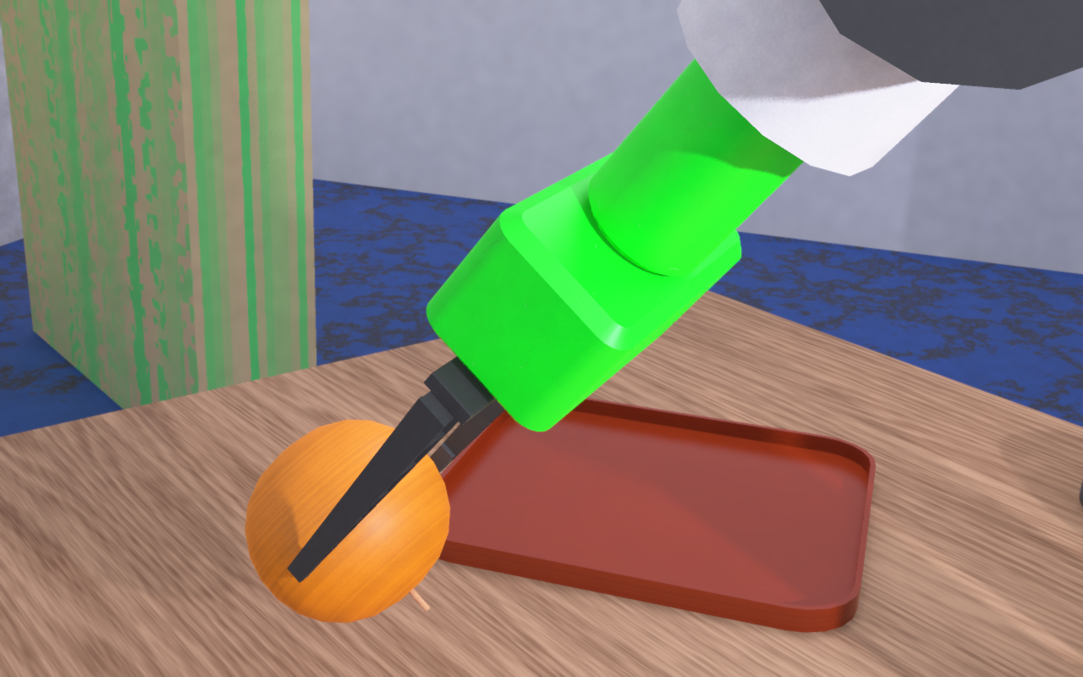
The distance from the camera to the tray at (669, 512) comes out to 68.2 cm.
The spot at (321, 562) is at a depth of 45.2 cm.
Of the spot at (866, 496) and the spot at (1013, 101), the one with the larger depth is the spot at (1013, 101).
